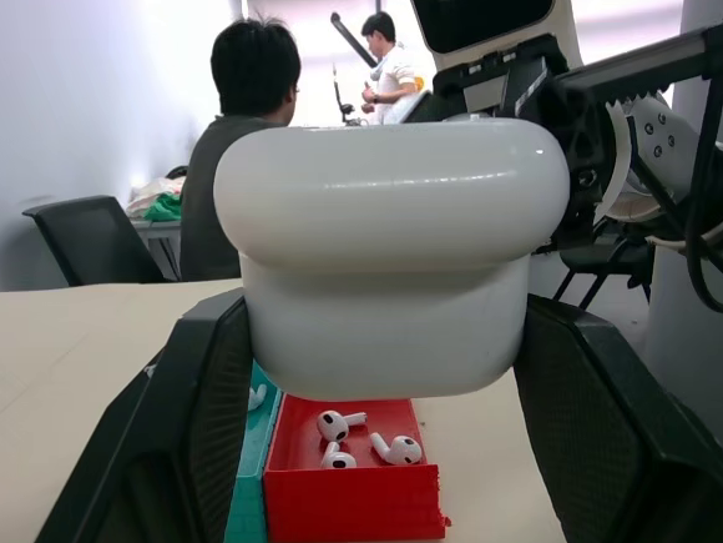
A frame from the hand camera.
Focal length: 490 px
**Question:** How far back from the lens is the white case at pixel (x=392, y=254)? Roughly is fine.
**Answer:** 3 inches.

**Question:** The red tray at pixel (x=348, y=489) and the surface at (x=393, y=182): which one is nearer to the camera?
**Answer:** The surface at (x=393, y=182).

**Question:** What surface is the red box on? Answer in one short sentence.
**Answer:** It is on a light beige tabletop.

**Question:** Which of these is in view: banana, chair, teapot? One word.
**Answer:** Chair

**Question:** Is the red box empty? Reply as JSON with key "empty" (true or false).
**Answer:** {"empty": false}

